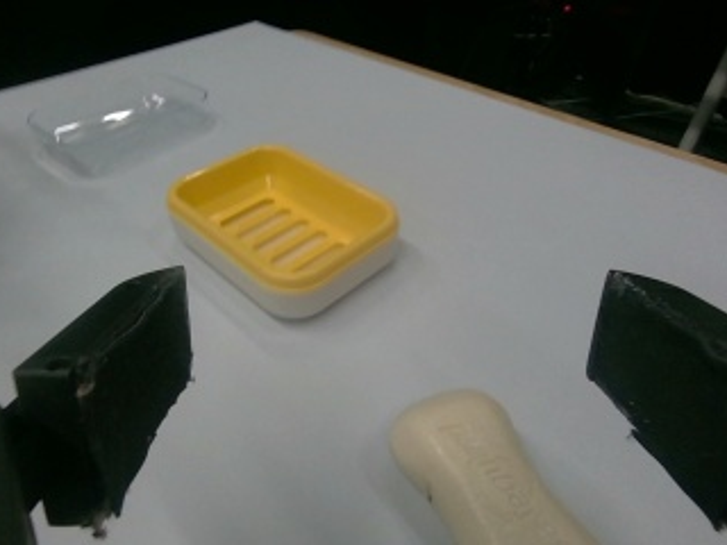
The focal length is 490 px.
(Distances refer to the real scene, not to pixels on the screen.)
**Determine the distance from the spot at pixel (x=360, y=225) to the spot at pixel (x=51, y=116).**
About 34.5 cm.

**Estimate the distance from the camera to the soap bar at pixel (x=482, y=478).**
Depth: 17.3 cm.

**distance from camera to the soap dish at pixel (x=285, y=228)?**
That's 31.2 cm.

**The soap bar at pixel (x=482, y=478) is how far from the soap dish at pixel (x=285, y=228)?**
Close to 19.4 cm.

**Checking: how far is the spot at pixel (x=516, y=405) from my camera right now?**
23.2 cm from the camera.

**What's the z-distance of the spot at pixel (x=51, y=116) from the camera?**
About 44.6 cm from the camera.

